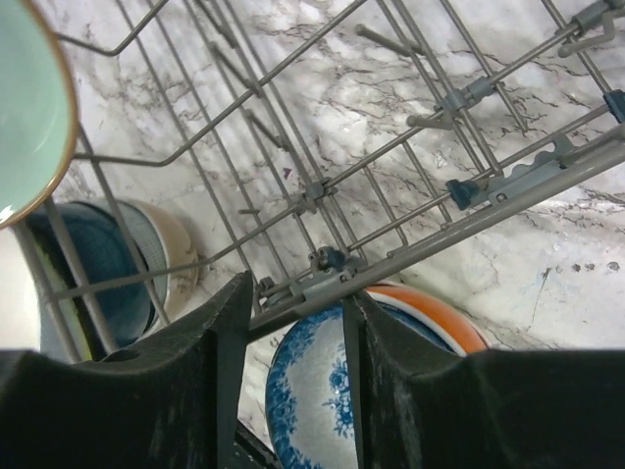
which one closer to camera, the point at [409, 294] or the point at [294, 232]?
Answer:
The point at [409, 294]
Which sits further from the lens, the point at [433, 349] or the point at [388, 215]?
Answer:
The point at [388, 215]
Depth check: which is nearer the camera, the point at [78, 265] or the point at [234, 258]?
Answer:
The point at [78, 265]
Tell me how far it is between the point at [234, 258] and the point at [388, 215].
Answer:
Approximately 0.138m
